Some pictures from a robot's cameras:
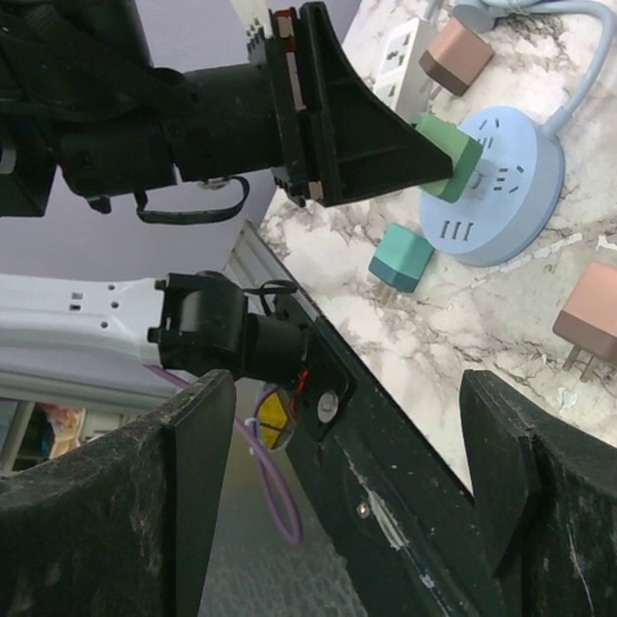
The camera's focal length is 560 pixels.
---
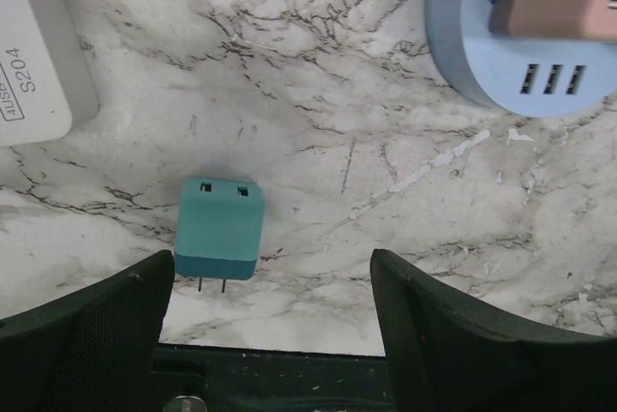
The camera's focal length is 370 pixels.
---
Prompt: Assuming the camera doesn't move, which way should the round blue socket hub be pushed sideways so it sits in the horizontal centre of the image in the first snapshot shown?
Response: left

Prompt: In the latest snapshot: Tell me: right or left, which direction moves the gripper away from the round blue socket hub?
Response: left

